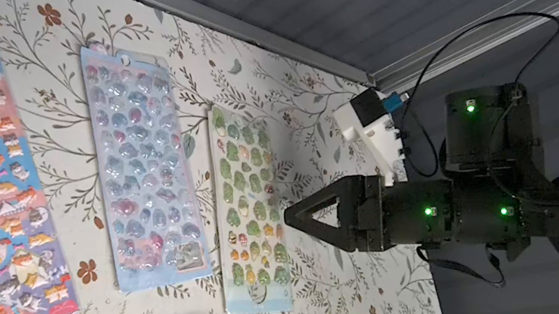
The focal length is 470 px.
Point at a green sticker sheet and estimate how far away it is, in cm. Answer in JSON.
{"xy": [252, 232], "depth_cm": 47.6}
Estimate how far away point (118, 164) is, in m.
0.380
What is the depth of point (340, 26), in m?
0.659
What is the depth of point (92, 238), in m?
0.350
